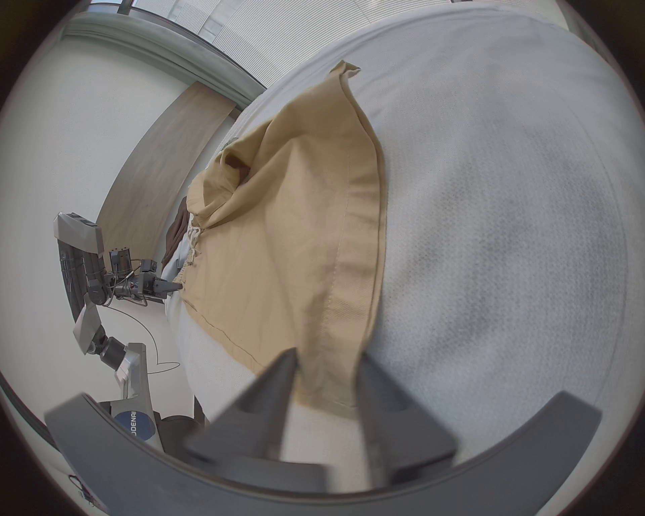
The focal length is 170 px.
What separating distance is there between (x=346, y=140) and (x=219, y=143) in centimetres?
140.0

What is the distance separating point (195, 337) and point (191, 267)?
6.76 inches

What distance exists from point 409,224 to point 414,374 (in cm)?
7.1

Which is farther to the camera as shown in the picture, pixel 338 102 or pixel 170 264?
pixel 170 264

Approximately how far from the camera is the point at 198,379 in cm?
19.3

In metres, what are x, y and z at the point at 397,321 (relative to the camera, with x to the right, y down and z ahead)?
(0.034, 0.029, 0.073)

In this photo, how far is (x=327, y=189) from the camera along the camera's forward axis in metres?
0.106

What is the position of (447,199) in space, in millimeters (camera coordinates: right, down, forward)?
(62, -29, 72)

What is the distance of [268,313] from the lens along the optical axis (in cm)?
13.1

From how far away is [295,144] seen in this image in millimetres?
119

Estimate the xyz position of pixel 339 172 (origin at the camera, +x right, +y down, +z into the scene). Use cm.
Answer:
(1.1, -5.4, 10.3)

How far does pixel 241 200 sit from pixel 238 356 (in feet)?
0.571

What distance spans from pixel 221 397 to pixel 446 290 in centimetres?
22.9

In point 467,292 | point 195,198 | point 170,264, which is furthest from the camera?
point 170,264

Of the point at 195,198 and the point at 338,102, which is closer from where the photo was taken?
the point at 338,102

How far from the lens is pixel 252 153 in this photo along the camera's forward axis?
15.1 cm

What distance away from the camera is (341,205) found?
0.100 meters

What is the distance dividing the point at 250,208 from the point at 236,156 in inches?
2.64

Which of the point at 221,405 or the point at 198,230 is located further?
the point at 198,230

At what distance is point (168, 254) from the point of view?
0.452m

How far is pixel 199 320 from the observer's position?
23.1cm

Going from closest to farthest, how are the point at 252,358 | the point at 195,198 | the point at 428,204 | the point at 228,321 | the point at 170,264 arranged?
the point at 428,204 → the point at 252,358 → the point at 228,321 → the point at 195,198 → the point at 170,264

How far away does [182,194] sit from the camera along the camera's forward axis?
0.845 m
